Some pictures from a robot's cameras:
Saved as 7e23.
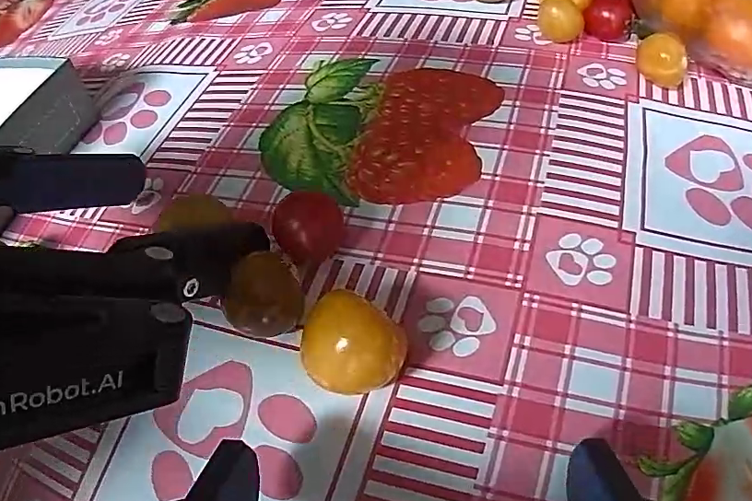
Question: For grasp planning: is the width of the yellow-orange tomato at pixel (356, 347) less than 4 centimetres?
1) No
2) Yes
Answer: 2

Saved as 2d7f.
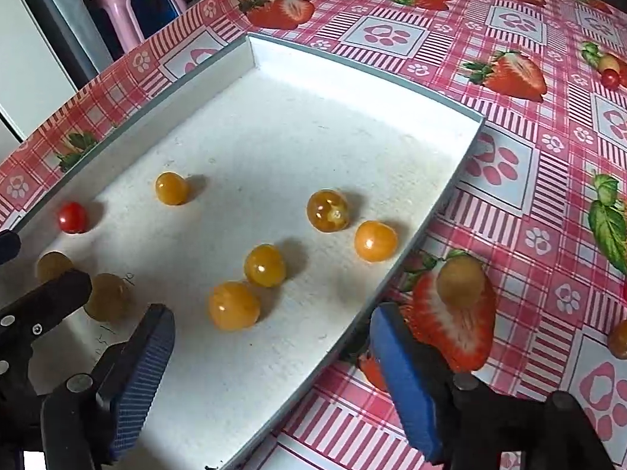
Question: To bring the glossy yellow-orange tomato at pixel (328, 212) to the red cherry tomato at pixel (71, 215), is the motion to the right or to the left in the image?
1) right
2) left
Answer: 2

